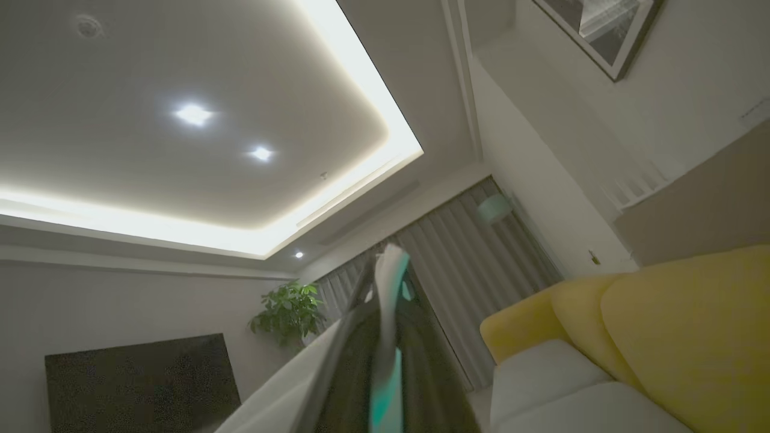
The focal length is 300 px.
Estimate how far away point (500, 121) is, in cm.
202.6
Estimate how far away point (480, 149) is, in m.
3.223
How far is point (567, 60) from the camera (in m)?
1.460
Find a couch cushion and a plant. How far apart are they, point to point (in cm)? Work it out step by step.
Couch cushion: at (546, 371), depth ≈ 154.1 cm
Plant: at (290, 319), depth ≈ 308.1 cm
Gap in the image plane ≈ 183.6 cm
Depth gap = 308.1 - 154.1 = 154.0 cm
Total distance = √(gap in the image plane² + depth gap²) = √(183.6² + 154.0²) = 239.6 cm
